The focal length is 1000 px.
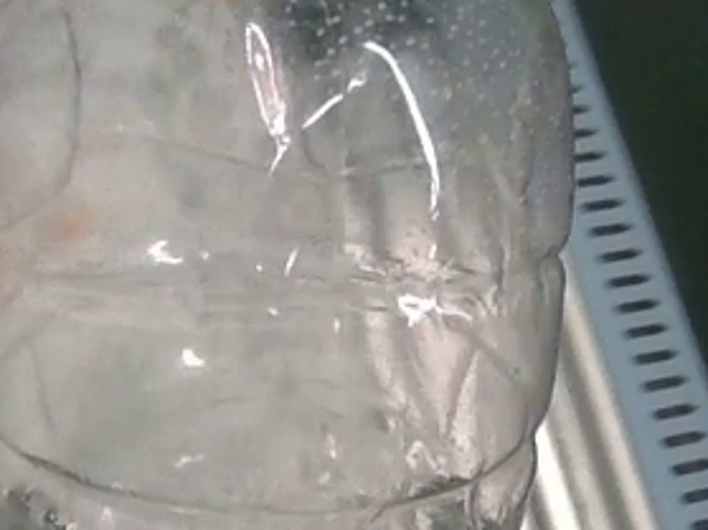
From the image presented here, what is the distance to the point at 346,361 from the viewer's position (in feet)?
0.24

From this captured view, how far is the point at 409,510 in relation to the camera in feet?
0.25

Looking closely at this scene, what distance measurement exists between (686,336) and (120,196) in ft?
1.21

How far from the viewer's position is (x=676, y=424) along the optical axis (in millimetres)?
393

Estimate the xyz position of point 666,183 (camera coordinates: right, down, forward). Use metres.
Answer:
(0.128, -0.032, 0.438)

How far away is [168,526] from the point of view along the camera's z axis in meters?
0.07

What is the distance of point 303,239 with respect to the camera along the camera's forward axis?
0.07 metres

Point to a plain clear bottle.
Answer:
(255, 412)

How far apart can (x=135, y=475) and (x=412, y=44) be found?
0.127 feet

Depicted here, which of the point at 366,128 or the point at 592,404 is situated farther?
the point at 592,404

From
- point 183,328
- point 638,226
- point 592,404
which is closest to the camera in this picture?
point 183,328

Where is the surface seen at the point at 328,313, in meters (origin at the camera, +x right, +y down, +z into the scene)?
(-0.002, 0.004, 0.074)

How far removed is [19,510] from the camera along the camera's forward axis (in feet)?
0.26

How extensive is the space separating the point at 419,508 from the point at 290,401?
0.55 inches

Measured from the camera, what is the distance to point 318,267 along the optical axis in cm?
7.4

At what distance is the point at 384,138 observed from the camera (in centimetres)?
7.6

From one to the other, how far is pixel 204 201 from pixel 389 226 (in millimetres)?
14

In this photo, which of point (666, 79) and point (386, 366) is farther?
point (666, 79)
